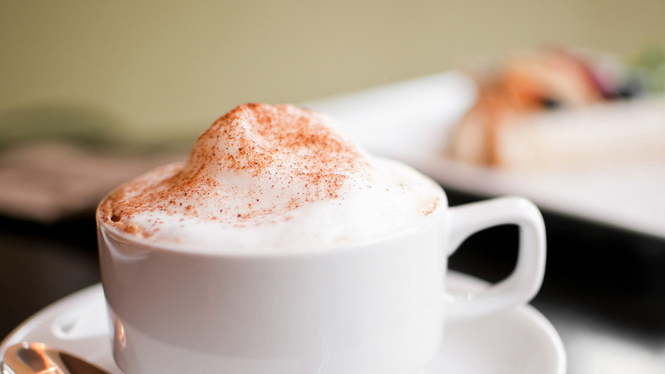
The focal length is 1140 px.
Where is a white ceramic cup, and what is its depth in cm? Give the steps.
Pixel: (299, 323)
Endpoints: (115, 354), (539, 281)
Size in the image = √((539 - 115)² + (354 - 281)²) = 430 px
Real size ≈ 11.3 cm
Distance from the camera = focal length · real size / size in the image = 1140 · 11.3 / 430 = 30.0 cm
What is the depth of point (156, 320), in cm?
29.7
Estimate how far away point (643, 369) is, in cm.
37.8
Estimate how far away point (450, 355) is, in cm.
36.9
